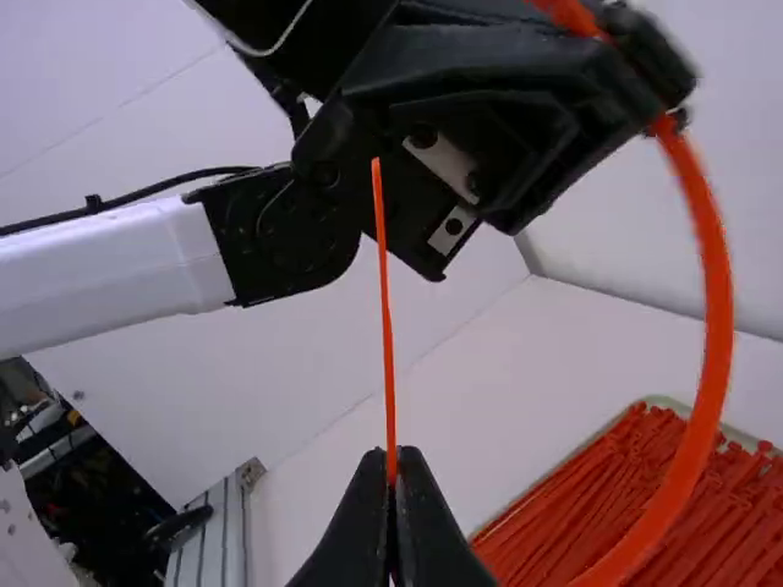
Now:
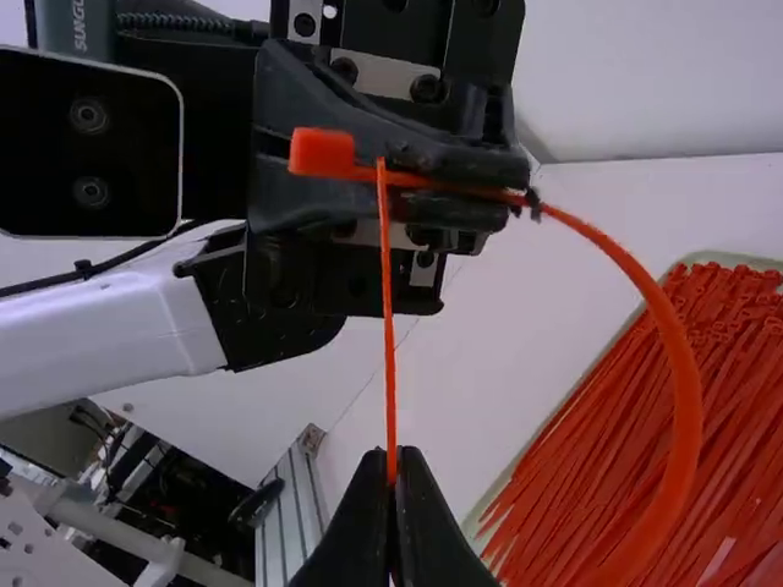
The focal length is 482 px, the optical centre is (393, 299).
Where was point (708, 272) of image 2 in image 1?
[664, 416]
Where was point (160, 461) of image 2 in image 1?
[66, 455]
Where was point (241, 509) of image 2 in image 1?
[160, 528]
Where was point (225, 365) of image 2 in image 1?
moved
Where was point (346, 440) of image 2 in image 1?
[286, 483]
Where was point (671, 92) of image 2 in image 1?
[660, 253]
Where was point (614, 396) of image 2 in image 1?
[564, 507]
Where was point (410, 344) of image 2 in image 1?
[373, 405]
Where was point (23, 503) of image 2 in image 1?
[18, 481]
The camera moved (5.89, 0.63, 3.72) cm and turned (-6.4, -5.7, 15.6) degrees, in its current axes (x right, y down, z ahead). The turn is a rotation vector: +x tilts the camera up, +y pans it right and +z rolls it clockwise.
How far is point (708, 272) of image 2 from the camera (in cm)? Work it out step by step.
Match in image 1: (664, 416)
Lens distortion: small
With the camera's turn undone = (664, 416) rotated by (6.4, 5.7, -15.6) degrees = (743, 279)
Shift in x = 743 - 708 = 35 px
Pixels from centre = 743 - 393 = 350 px
Depth = (focal length × move right - pixels from centre × move ahead) / shift = (482 × 5.89 - 350 × 3.72) / 35 = (2838.98 - 1302) / 35 = 1536.98 / 35 = 43.9 cm
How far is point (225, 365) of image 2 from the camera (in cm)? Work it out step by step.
Match in image 1: it moved, so can't triangulate
Depth ≈ 23.1 cm
